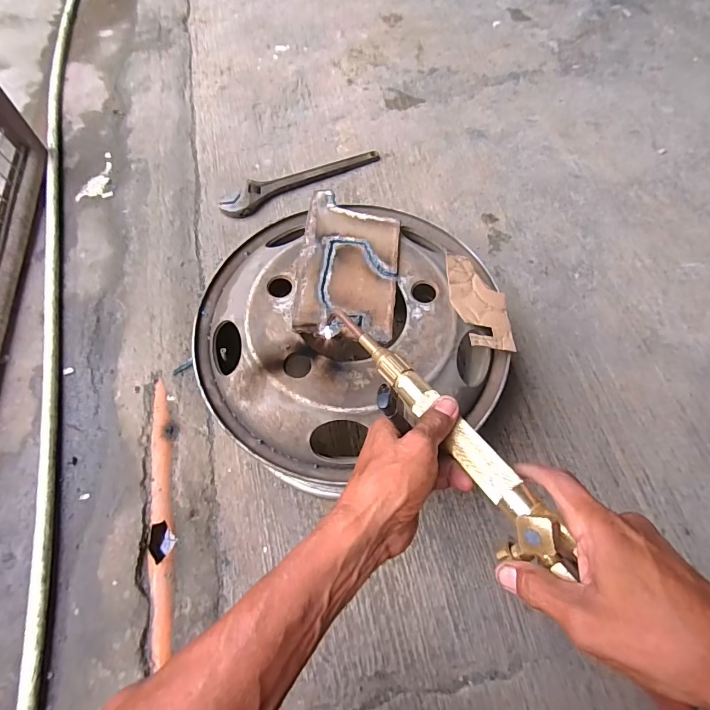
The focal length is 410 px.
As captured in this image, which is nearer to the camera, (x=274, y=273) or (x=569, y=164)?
(x=274, y=273)

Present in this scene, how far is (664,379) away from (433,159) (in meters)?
0.68

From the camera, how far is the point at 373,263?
1.875ft

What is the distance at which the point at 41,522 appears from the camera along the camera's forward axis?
608 millimetres

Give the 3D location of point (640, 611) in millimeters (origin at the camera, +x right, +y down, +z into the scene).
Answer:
(149, 134, 215)

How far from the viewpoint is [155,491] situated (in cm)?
63.3

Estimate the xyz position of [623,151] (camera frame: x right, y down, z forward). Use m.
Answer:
(0.654, -0.496, 1.003)

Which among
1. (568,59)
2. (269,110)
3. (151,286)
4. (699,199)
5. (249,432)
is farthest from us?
(568,59)

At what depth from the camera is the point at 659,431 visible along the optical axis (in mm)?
690

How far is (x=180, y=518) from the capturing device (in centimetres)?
62.1

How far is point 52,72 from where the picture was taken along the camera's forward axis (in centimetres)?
115.6

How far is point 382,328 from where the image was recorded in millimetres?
527

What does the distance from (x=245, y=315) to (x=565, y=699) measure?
25.72 inches

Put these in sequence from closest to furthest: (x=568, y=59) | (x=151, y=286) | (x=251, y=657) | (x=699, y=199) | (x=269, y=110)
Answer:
1. (x=251, y=657)
2. (x=151, y=286)
3. (x=699, y=199)
4. (x=269, y=110)
5. (x=568, y=59)

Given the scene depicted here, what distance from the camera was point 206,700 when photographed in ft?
0.70

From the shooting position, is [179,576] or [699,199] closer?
[179,576]

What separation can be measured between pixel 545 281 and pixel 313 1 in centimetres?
125.3

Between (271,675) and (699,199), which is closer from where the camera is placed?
(271,675)

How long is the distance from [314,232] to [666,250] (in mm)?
764

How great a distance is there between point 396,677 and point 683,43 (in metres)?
1.78

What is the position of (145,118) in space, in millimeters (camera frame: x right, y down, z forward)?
(-535, -604, 1048)

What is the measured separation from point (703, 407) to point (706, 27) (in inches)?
52.28

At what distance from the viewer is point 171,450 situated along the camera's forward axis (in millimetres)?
664
